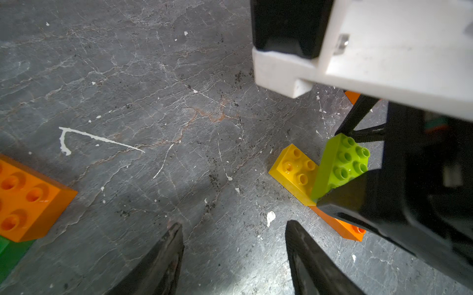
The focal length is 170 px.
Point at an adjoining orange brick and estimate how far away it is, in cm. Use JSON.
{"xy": [42, 202], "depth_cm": 10.6}
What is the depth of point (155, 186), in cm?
14.1
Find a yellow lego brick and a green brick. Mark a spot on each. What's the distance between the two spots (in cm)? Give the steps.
Yellow lego brick: at (293, 170), depth ≈ 15.3 cm
Green brick: at (344, 163), depth ≈ 14.4 cm
Gap in the image plane ≈ 4.2 cm
Depth gap = 15.3 − 14.4 = 0.9 cm
Distance = √(gap in the image plane² + depth gap²) = √(4.2² + 0.9²) = 4.3 cm
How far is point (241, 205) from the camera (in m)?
0.15
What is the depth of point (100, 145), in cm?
14.1
